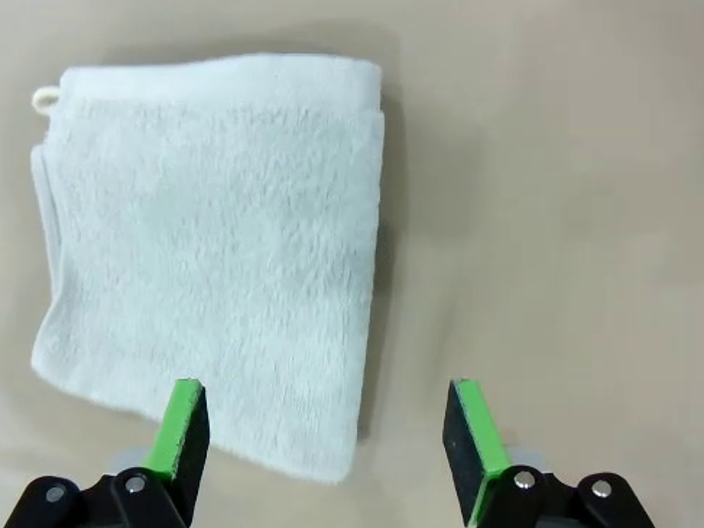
Depth reading at the surface at (288, 146)?
[A] 19.6 cm [B] 10.7 cm
Answer: A
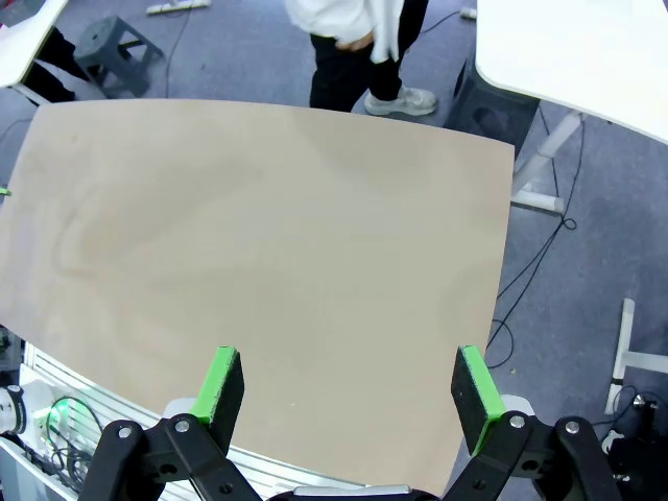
Depth reading at the surface at (281, 282)?
[A] 92.4 cm [B] 60.2 cm
Answer: B
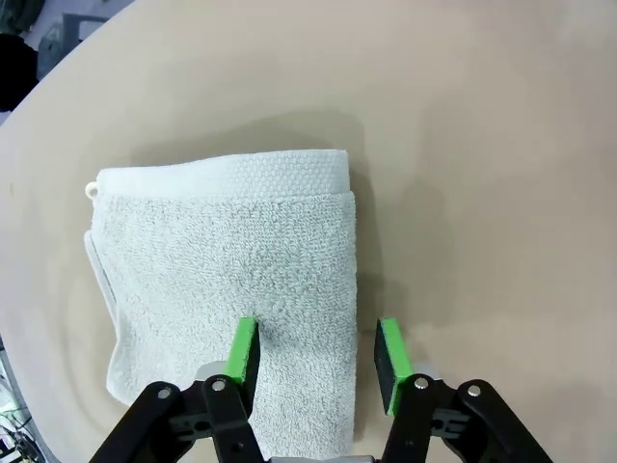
Depth reading at the surface at (560, 77)?
[A] 11.6 cm [B] 17.5 cm [C] 26.4 cm
Answer: A
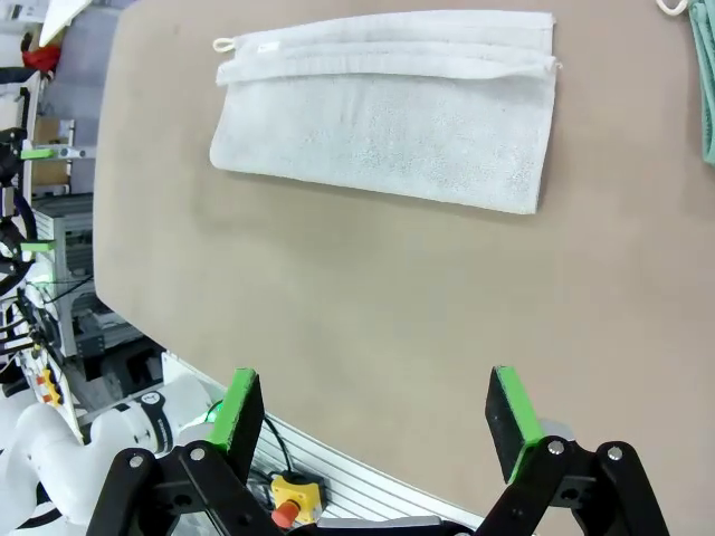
Depth reading at the surface at (96, 106)?
[A] 149.3 cm [B] 232.6 cm
Answer: B
